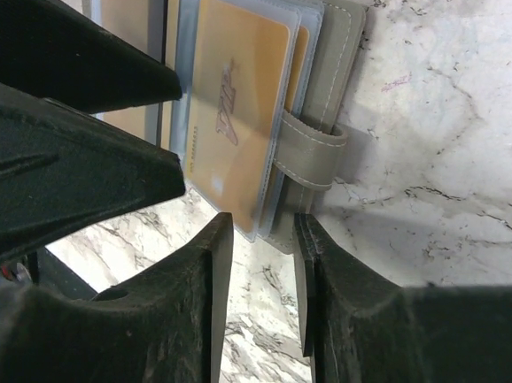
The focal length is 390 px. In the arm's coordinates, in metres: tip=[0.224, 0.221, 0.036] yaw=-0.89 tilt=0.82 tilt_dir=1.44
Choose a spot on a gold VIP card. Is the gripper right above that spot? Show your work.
Gold VIP card: at (244, 40)
Going straight down, the gripper lands at: (276, 213)
Error right in the picture ~ -0.014 m
Error up in the picture ~ 0.067 m
Picture right, in the arm's axes = (cos(yaw), sin(yaw)) = (cos(-0.89), sin(-0.89)) = (0.629, -0.777)
Picture up, in the arm's axes = (-sin(yaw), cos(yaw)) = (0.777, 0.629)
Move = error right * picture right + error up * picture up = -0.014 * (0.629, -0.777) + 0.067 * (0.777, 0.629) = (0.043, 0.053) m
Target = tip + move = (0.224, 0.221) + (0.043, 0.053) = (0.267, 0.274) m
Length of the move = sqrt(0.043**2 + 0.053**2) = 0.068 m
Lined up (within 0.02 m)? 0.068 >= 0.02, so no
